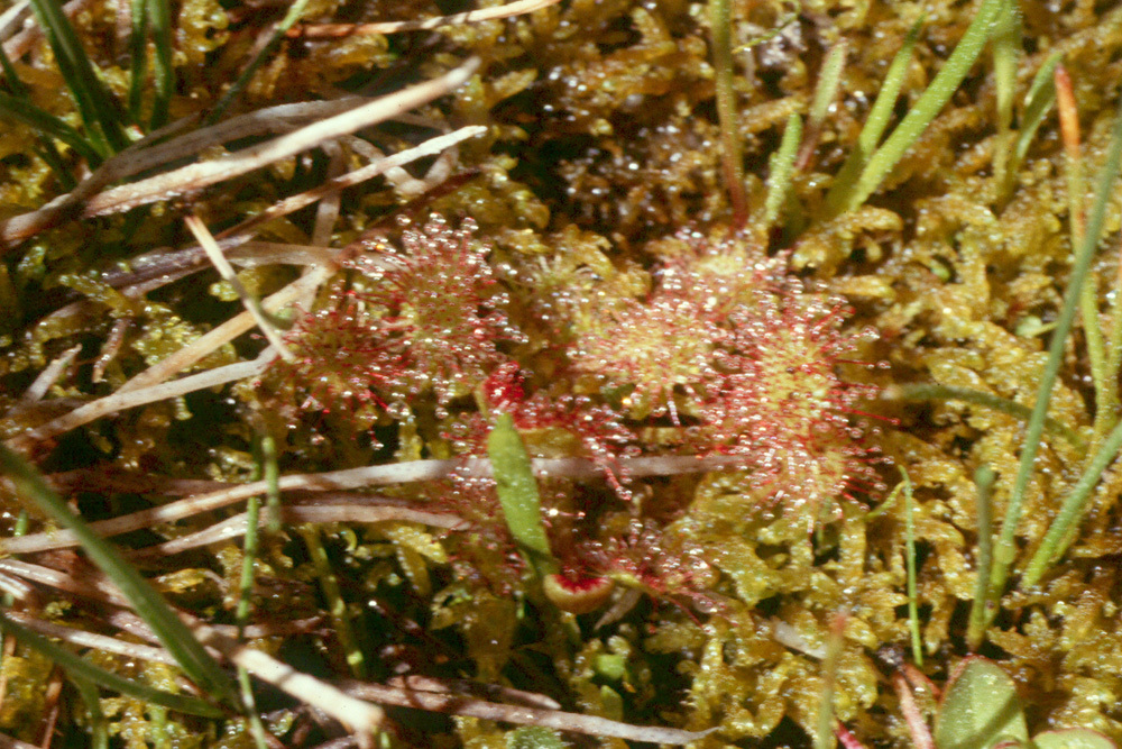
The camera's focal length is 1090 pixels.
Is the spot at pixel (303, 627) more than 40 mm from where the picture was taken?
Yep
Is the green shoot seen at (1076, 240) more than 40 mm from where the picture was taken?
Yep
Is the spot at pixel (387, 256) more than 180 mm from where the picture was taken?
Nope
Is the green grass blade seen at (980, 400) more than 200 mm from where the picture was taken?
Nope
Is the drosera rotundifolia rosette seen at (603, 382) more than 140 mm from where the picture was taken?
Nope
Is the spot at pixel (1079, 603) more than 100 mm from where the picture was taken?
Nope
